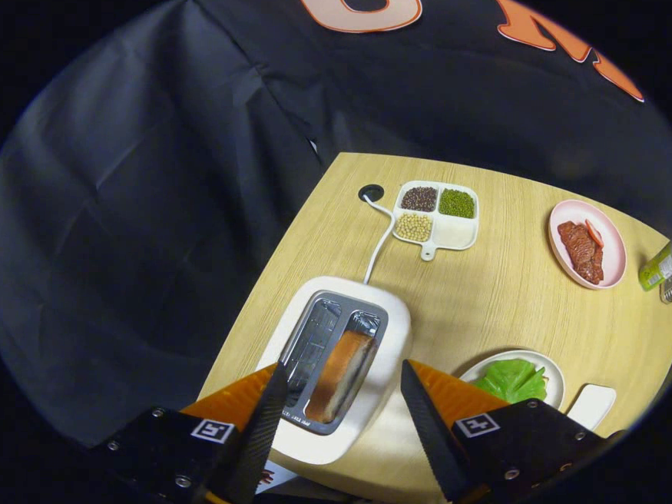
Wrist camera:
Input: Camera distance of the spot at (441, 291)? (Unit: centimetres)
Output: Approximately 37 cm
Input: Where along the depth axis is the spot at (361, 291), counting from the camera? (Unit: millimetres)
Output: Approximately 236 mm
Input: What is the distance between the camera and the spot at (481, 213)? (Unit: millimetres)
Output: Approximately 420 mm
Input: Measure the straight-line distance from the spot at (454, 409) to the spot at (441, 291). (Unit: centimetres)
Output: Approximately 32 cm
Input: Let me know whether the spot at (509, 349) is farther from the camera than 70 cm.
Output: No
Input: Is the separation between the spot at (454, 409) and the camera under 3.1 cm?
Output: No
